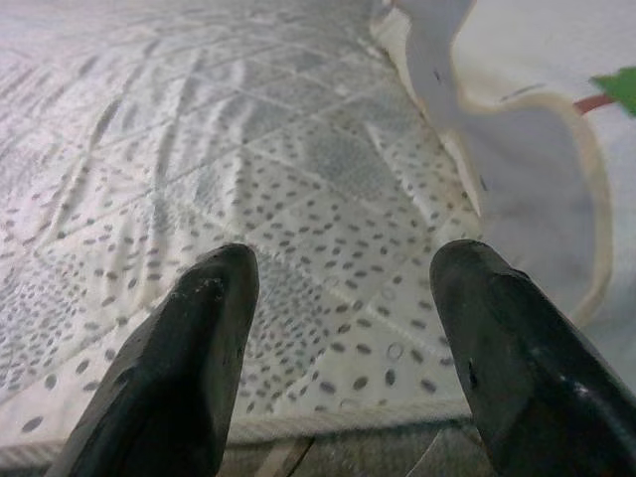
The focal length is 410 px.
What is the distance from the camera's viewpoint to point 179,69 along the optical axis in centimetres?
55.1

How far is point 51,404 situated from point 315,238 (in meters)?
0.181

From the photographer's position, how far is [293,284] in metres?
0.261

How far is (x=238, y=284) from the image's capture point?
87mm

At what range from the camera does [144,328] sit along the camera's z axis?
2.64 inches

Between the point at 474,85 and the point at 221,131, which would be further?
the point at 221,131

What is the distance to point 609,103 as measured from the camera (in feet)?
0.703

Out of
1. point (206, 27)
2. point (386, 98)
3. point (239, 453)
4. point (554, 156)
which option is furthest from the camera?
point (206, 27)

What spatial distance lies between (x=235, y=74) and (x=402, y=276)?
0.402m

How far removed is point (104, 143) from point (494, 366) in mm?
418

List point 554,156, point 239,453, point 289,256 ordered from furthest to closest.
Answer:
point 289,256 → point 554,156 → point 239,453

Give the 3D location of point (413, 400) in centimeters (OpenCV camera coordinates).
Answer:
(4.7, 8.3, 20.5)

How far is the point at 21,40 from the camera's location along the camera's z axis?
641mm

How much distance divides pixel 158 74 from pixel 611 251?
542mm

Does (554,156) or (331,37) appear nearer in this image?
(554,156)

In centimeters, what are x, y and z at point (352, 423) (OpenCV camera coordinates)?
(1.5, 9.1, 19.7)

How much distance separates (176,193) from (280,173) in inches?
3.54

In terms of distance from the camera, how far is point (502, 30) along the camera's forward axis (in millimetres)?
308

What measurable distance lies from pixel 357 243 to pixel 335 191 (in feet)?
0.220

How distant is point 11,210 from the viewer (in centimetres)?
31.2

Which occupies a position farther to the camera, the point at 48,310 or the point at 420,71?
the point at 420,71

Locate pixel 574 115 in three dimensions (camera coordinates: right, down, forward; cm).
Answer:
(14.5, -7.0, 22.9)

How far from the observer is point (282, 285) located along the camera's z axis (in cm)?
26.0
